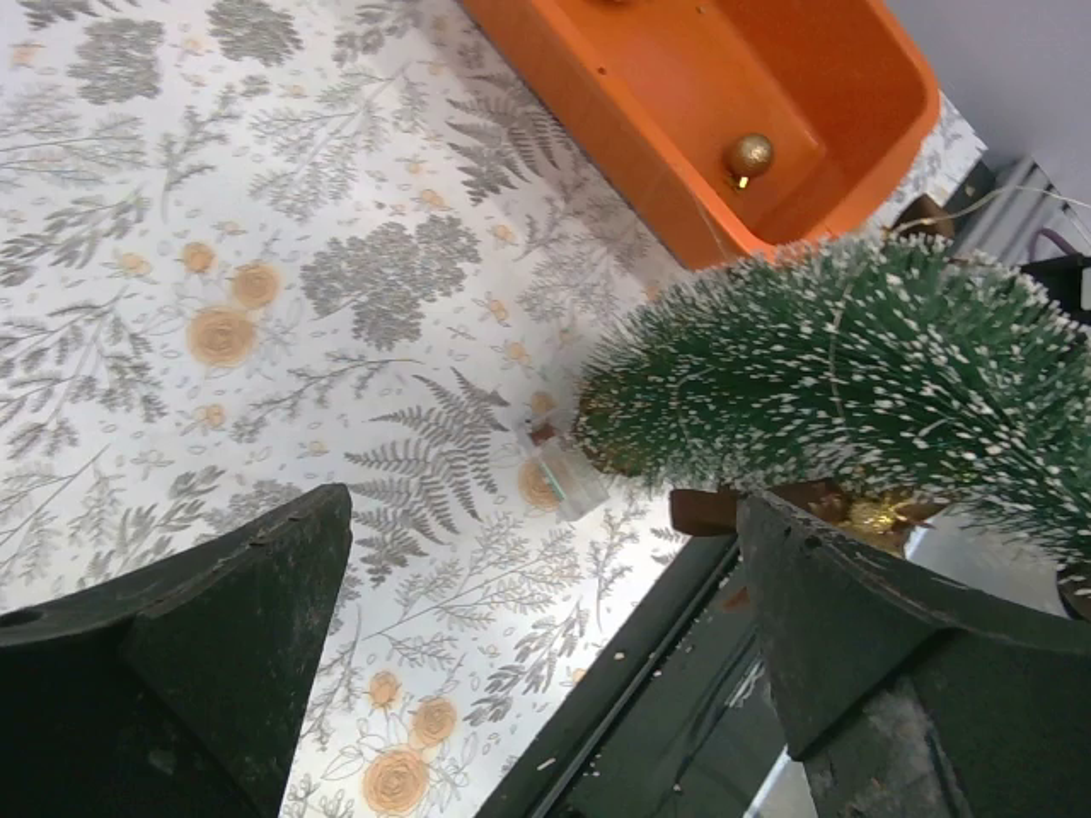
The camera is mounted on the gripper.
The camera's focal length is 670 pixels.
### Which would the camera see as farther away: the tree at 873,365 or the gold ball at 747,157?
the gold ball

